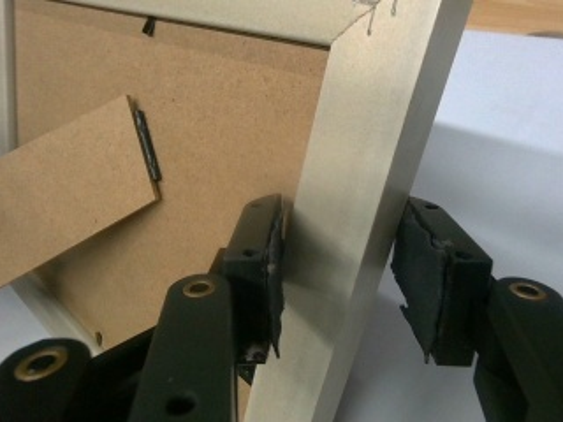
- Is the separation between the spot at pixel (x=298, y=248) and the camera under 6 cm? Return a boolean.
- False
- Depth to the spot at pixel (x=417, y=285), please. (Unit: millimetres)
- 83 mm.
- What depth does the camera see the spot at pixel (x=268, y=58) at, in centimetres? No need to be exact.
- 11 cm.
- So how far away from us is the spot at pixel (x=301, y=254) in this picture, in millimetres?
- 96 mm.
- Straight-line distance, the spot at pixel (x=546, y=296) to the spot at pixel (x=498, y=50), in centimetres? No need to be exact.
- 22 cm.
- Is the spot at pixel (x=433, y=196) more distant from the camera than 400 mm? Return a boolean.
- False
